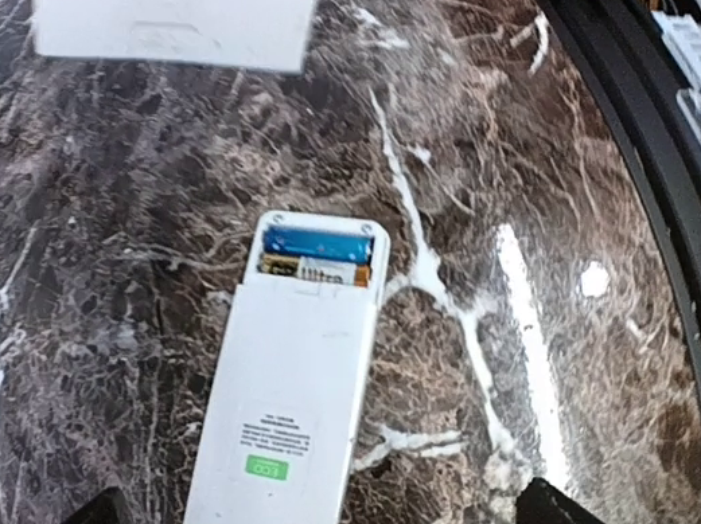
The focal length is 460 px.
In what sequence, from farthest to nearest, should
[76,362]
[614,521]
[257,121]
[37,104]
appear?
[37,104], [257,121], [76,362], [614,521]

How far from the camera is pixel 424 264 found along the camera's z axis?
7.38 inches

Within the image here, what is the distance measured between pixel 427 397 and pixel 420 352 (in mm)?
17

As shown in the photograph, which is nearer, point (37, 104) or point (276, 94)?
point (276, 94)

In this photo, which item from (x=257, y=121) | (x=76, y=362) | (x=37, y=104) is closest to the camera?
(x=76, y=362)

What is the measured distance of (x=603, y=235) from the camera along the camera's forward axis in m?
0.185

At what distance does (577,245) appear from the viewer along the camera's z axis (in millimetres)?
185

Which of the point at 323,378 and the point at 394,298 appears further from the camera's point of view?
the point at 394,298

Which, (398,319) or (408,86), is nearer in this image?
(398,319)

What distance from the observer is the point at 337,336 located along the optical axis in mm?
162

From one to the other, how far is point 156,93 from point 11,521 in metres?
0.245

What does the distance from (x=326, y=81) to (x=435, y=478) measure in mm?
193

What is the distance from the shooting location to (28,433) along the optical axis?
171mm

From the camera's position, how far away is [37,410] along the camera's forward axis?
0.175 m

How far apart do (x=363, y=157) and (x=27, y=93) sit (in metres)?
0.251

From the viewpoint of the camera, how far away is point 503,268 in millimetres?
184

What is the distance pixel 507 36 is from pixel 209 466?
259mm

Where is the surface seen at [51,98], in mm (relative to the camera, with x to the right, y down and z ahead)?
(-198, -112, 251)

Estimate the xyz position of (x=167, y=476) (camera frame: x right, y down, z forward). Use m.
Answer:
(-0.073, 0.087, 0.162)

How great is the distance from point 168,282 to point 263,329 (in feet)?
0.191

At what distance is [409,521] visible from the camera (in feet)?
0.496

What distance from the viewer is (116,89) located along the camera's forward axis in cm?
24.4

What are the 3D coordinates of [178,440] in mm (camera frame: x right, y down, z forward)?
(-69, 72, 168)
